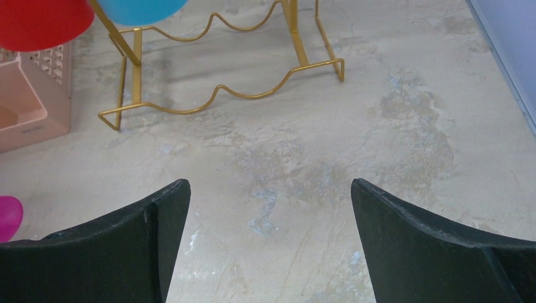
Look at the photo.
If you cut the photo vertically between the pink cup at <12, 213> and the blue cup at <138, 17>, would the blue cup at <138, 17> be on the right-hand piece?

yes

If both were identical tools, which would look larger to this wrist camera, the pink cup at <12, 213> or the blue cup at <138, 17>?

the blue cup

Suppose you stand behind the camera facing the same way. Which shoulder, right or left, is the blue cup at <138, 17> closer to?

left

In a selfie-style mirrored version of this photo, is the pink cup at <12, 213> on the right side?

yes

